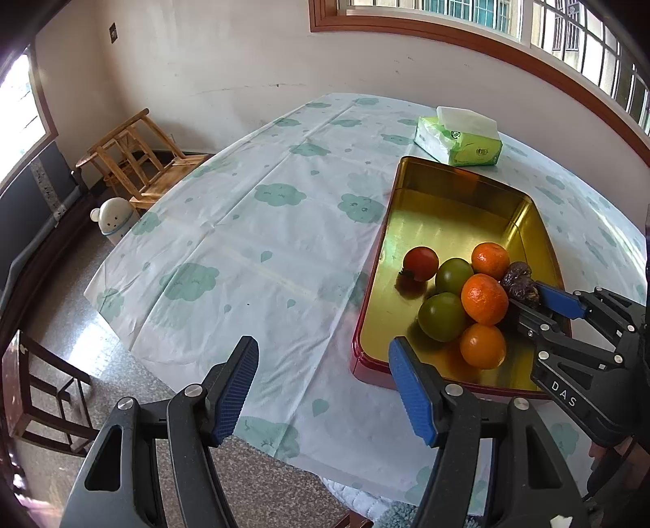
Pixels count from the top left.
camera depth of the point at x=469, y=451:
4.5 centimeters.
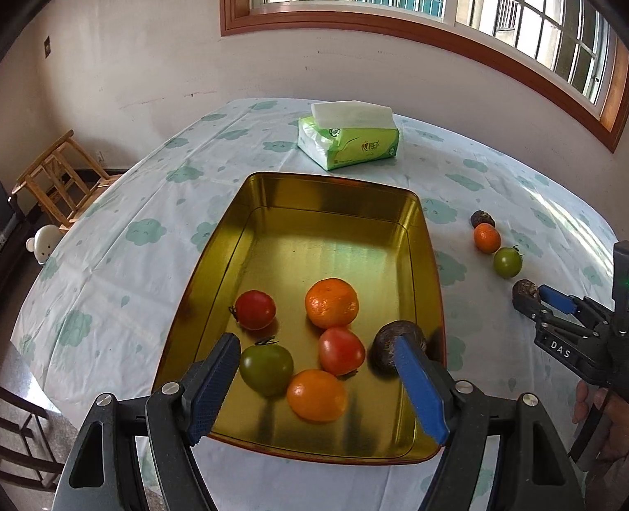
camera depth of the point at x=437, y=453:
9.5 centimeters.
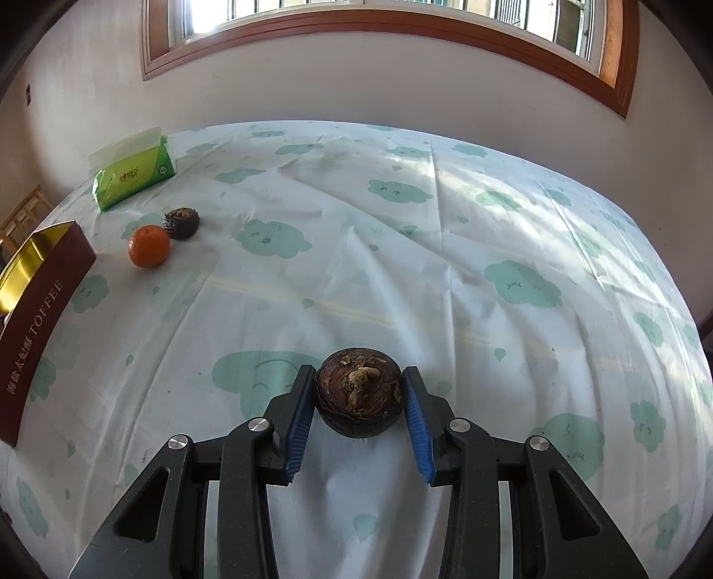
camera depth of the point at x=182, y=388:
12.3 centimeters.
